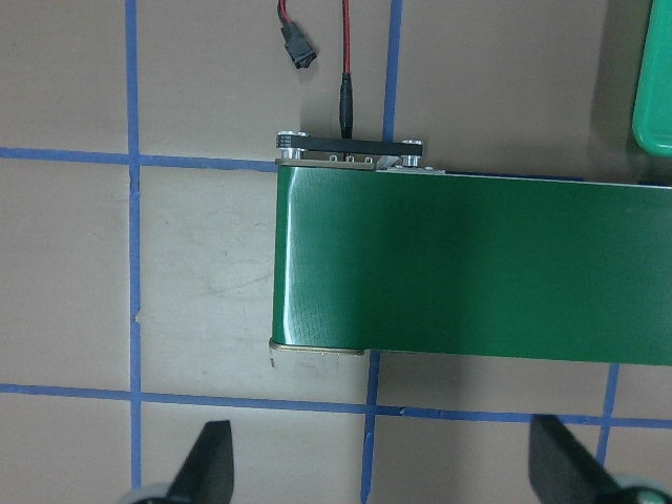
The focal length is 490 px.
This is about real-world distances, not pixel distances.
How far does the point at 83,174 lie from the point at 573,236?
0.446 m

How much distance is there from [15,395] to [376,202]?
42.4cm

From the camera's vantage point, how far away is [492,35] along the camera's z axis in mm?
441

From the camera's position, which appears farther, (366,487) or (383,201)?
(366,487)

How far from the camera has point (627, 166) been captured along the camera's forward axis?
45.8cm

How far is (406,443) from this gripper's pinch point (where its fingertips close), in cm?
37.5

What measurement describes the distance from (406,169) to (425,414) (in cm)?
25.7

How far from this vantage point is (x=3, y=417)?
503 mm

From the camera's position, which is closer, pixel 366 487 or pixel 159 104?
pixel 159 104

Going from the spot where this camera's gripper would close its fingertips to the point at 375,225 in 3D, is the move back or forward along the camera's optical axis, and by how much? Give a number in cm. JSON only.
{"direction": "forward", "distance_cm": 23.5}

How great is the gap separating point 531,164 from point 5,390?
57.3cm

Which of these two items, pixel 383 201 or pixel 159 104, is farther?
pixel 159 104

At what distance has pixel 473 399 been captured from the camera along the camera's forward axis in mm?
495

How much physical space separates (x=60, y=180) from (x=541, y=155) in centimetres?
45.8

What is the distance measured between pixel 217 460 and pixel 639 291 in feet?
1.303

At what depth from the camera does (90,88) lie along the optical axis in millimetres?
451

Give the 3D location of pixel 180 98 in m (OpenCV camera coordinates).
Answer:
(-0.149, -0.142, 0.452)

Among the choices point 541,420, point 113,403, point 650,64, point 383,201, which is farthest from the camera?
point 113,403

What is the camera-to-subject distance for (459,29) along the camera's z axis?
0.441m

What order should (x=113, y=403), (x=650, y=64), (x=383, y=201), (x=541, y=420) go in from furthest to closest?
(x=113, y=403) → (x=650, y=64) → (x=383, y=201) → (x=541, y=420)

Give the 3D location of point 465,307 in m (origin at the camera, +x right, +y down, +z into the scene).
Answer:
(0.104, 0.047, 0.405)

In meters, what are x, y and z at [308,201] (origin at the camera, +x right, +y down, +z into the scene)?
(-0.026, -0.041, 0.393)

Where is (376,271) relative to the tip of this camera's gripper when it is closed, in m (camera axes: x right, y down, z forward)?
(0.018, -0.042, 0.241)

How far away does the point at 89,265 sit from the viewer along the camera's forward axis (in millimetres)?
477

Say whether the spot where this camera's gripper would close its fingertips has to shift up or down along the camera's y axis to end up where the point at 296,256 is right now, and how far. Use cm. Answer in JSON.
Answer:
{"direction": "up", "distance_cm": 5.4}

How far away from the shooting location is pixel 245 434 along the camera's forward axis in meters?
0.504

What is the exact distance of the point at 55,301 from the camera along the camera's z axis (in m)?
0.483
